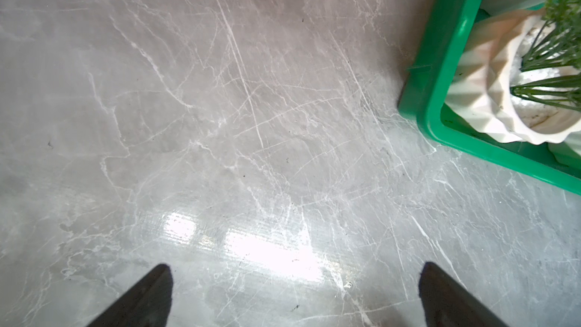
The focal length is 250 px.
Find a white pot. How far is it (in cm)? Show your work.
Location: (479, 93)
Endpoints: (479, 22), (527, 141)
Span in the image = √((527 - 479)² + (141 - 22)²) = 128 px
True span ≈ 8.4 cm
Depth = focal length × true span / span in the image = 250 × 8.4 / 128 = 16.4 cm
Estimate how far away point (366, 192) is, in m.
0.24
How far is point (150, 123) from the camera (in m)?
0.20
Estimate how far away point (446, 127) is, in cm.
17.6
